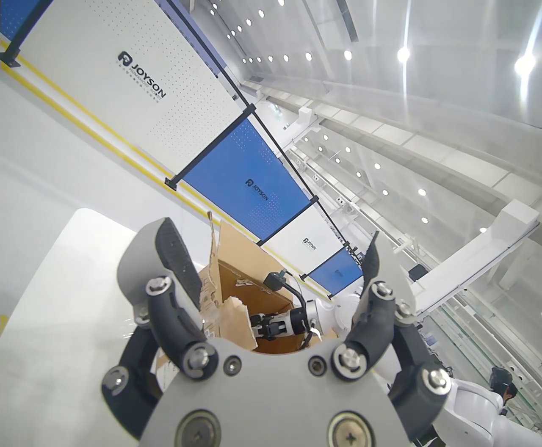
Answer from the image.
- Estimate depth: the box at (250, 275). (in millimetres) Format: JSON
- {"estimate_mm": 480}
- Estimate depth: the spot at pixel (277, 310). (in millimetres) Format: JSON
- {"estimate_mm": 605}
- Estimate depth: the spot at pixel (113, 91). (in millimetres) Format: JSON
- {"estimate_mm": 1566}
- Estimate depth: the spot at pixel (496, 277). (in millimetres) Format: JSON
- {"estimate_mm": 5684}
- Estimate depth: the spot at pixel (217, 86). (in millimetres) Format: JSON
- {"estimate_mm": 1749}
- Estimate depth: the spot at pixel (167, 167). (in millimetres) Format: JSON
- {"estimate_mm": 2044}
